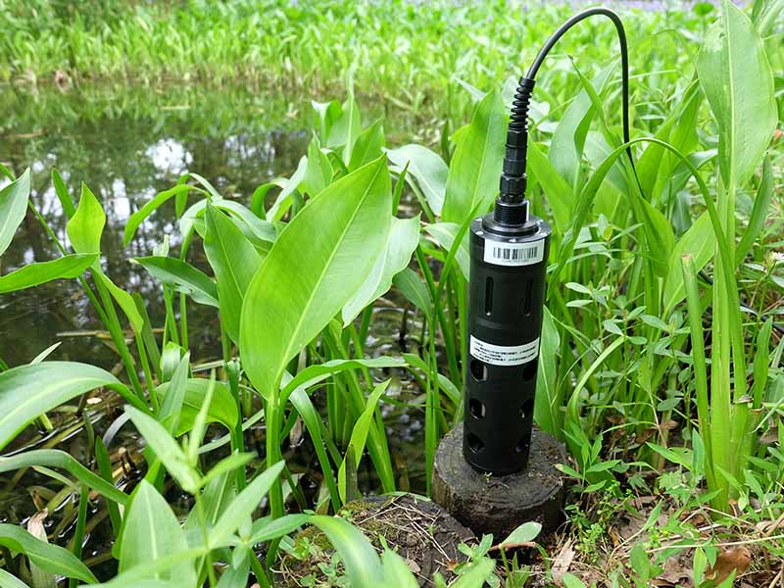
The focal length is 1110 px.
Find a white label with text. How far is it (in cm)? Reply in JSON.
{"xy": [504, 352], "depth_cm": 97.4}
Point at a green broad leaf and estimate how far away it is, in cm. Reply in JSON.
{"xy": [314, 273], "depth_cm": 90.1}
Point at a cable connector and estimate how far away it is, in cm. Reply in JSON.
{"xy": [514, 159], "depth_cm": 94.7}
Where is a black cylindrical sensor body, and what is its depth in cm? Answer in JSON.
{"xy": [504, 340], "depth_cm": 97.0}
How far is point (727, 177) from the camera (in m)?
0.969
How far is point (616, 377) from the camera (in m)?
1.170
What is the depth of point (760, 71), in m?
0.959
